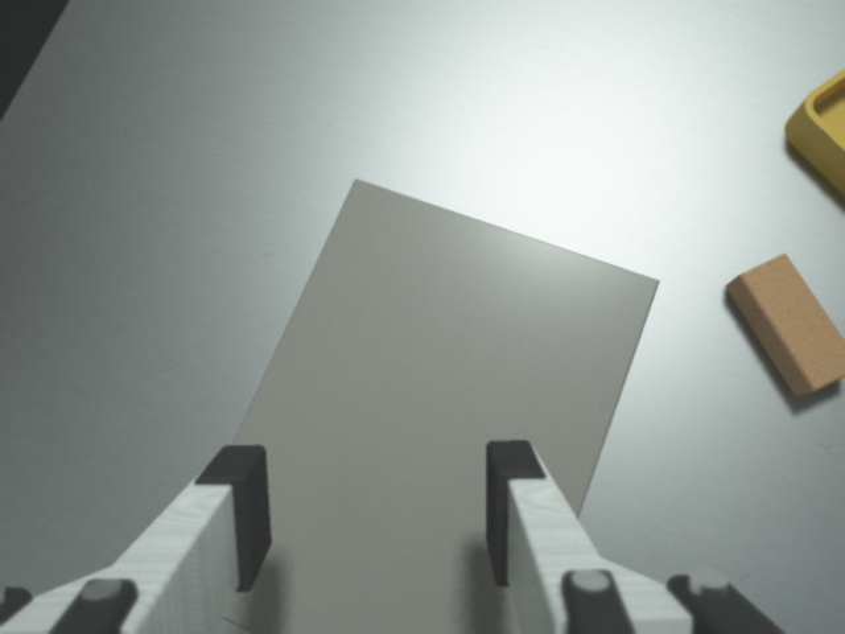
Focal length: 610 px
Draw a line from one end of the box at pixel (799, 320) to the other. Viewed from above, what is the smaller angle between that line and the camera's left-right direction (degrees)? 66°
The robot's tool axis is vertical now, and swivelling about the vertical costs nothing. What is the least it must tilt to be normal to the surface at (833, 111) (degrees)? 0°
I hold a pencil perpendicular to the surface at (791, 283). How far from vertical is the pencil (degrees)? 0°
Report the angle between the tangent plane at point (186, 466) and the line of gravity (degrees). 90°
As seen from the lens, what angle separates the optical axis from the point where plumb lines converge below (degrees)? 16°
